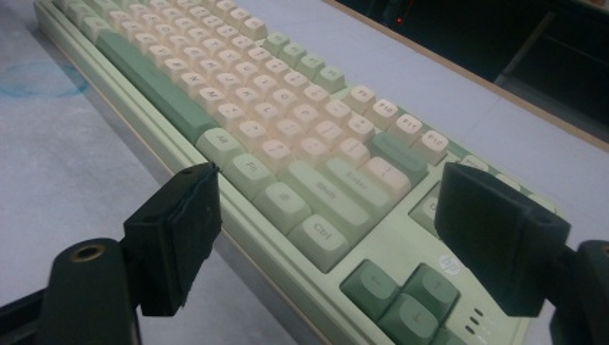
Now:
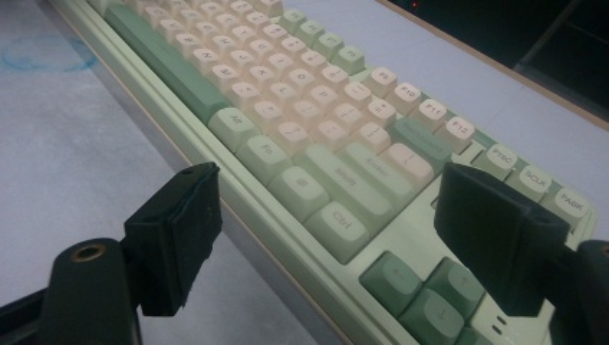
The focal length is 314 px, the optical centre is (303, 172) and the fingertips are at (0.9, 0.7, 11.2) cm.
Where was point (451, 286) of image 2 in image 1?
[426, 290]
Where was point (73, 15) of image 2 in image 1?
[66, 42]
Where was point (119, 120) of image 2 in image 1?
[111, 142]
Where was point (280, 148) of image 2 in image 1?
[264, 165]
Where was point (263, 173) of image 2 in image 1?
[248, 189]
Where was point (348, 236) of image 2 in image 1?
[328, 246]
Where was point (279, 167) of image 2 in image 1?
[263, 183]
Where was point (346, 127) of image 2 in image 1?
[327, 143]
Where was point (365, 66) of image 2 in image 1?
[345, 85]
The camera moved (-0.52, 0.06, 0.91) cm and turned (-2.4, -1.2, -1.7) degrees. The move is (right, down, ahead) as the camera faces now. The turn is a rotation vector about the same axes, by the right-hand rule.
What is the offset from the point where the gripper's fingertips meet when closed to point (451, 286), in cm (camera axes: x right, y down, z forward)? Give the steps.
In image 1: (426, 290)
Lens distortion: small
Corrected for the turn = (426, 290) rotated by (2.4, 1.2, 1.7) degrees = (428, 280)
Shift in x = 428 - 451 = -23 px
Pixels from centre = 428 - 303 = 125 px
Depth = (focal length × move right - pixels from centre × move ahead) / shift = (314 × (-0.52) - 125 × 0.91) / (-23) = (-163.28 - 113.75) / (-23) = -277.03 / (-23) = 12.0 cm
Right of the camera = (x - centre x) × depth / focal length = (451 - 303) × 12.0 / 314 = 5.7 cm
Down from the camera = (y - centre y) × depth / focal length = (286 - 172) × 12.0 / 314 = 4.4 cm
Offset = (right, down, depth) - fingertips = (5.7, 4.4, 12.0) - (0.9, 0.7, 11.2) = (4.8, 3.7, 0.8) cm
Would closing now pinch that exact spot? no
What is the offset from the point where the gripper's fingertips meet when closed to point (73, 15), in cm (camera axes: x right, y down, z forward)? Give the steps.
In image 1: (66, 42)
Lens distortion: small
Corrected for the turn = (66, 42) rotated by (2.4, 1.2, 1.7) degrees = (76, 22)
Shift in y = 22 - 15 = 7 px, too small to triangulate
Depth by eye ≈ 20.1 cm
Right of the camera ≈ -14.9 cm
Down from the camera ≈ -10.2 cm
Offset = (right, down, depth) - fingertips = (-14.9, -10.2, 20.1) - (0.9, 0.7, 11.2) = (-15.8, -10.9, 8.9) cm
Would closing now pinch that exact spot? no
